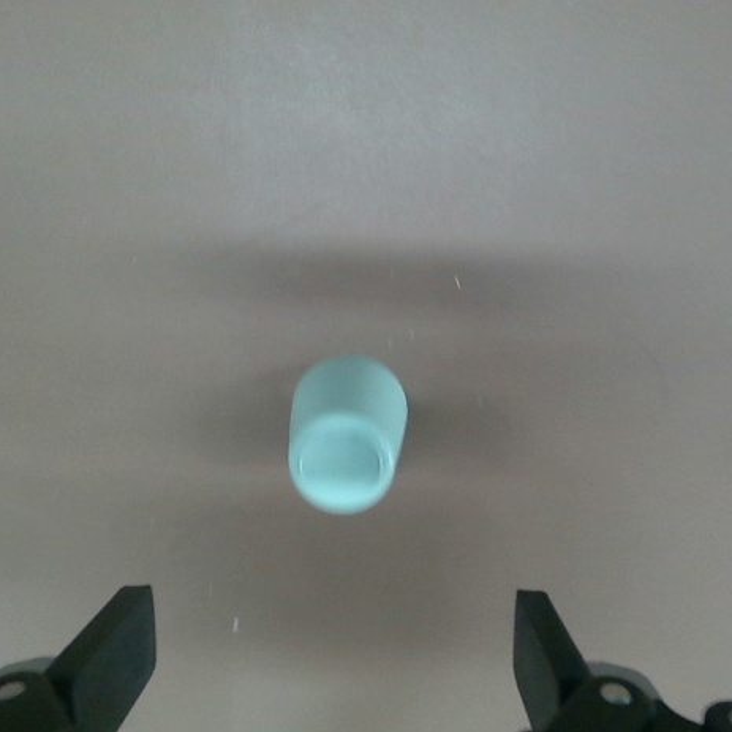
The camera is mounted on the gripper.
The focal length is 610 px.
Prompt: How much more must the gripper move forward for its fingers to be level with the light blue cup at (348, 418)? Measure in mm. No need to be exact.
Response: 156 mm.

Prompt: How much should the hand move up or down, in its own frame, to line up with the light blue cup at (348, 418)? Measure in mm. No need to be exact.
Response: 23 mm up.

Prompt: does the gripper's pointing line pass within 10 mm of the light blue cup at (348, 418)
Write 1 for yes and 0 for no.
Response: 0

